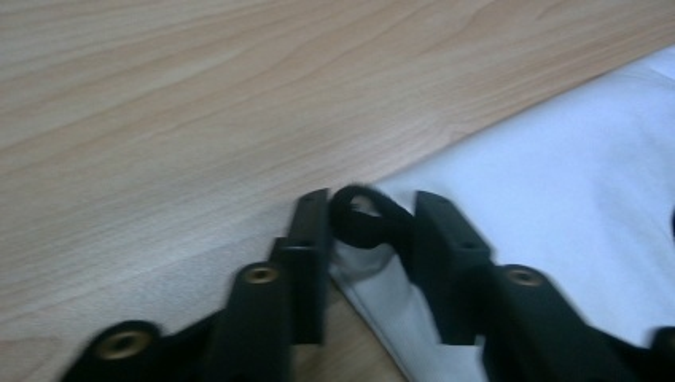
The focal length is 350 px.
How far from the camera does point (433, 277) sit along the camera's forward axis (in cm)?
7.8

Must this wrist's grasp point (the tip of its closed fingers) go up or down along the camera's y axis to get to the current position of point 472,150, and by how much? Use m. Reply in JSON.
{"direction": "up", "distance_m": 0.023}

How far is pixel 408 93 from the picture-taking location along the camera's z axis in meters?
0.148

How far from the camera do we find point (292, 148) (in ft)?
0.417

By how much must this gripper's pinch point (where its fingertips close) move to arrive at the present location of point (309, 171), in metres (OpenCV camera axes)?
(-0.020, -0.014, 0.011)

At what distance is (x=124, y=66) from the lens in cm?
13.3

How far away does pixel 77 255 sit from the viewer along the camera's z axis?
10.0 cm

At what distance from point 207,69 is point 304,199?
0.080 m

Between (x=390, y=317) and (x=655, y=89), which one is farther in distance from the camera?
(x=655, y=89)

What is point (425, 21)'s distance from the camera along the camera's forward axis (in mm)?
171

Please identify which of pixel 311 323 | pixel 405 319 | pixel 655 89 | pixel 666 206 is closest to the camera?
pixel 311 323

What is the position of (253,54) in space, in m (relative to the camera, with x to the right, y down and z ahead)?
(-0.035, -0.057, 0.145)

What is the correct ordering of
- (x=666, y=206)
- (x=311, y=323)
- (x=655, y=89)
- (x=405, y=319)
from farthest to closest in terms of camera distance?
(x=655, y=89), (x=666, y=206), (x=405, y=319), (x=311, y=323)

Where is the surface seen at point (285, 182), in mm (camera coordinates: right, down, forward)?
(-17, -3, 121)

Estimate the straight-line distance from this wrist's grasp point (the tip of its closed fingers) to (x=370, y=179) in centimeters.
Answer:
1.7

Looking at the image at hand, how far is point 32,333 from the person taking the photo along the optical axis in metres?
0.090

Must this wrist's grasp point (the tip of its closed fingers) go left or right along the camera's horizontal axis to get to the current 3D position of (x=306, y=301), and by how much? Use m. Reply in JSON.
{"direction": "left", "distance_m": 0.017}

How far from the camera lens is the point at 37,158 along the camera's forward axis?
0.367 ft

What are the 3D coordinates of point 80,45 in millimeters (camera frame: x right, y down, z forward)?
(-101, -57, 135)

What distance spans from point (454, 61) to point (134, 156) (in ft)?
0.462

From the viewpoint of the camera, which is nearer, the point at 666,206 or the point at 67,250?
the point at 67,250

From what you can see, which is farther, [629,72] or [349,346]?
[629,72]

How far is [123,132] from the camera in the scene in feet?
0.394

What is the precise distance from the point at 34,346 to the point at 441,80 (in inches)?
6.61

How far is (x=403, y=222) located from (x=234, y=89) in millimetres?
87

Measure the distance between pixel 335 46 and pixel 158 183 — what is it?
3.72 inches

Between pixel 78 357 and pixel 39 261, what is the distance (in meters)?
0.065
